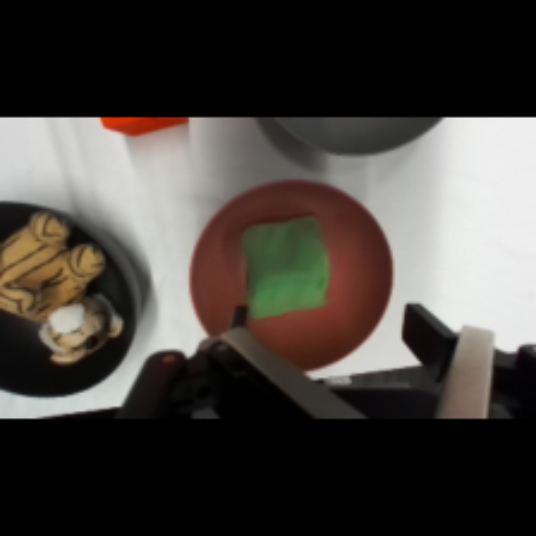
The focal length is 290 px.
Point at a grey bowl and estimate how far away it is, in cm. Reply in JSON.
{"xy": [348, 132], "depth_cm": 25.4}
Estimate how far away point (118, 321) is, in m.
0.295
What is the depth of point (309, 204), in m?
0.266
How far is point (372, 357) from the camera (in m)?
0.343
